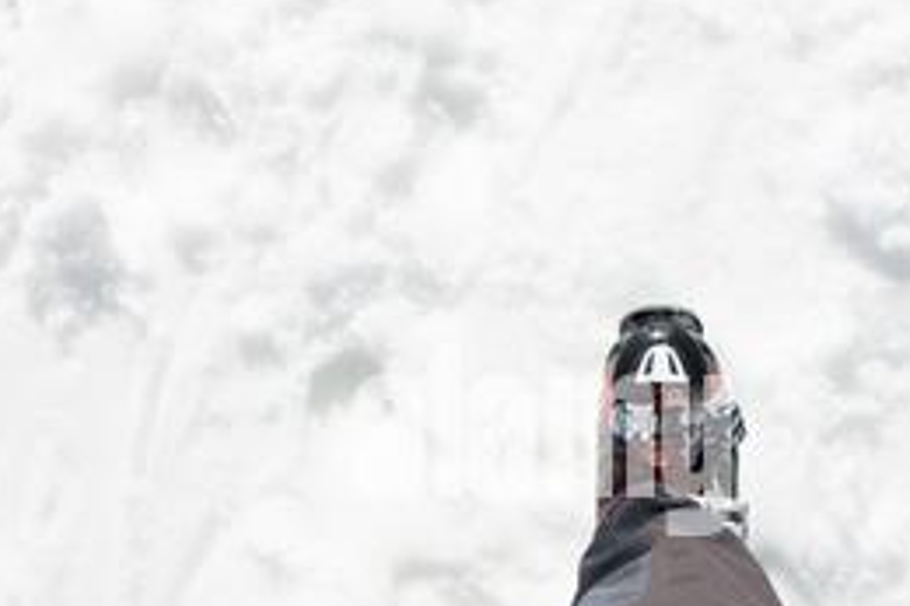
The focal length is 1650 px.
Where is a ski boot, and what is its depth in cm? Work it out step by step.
Pixel: (670, 418)
Endpoints: (645, 310), (691, 506)
Size in pixels = √((691 - 645)² + (506 - 310)²) = 201 px
Physical size ≈ 16.6 cm
Depth = focal length × physical size / size in pixels = 1650 × 16.6 / 201 = 136.3 cm
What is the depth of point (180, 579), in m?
1.399
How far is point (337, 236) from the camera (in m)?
1.394
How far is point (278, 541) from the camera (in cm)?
138.9
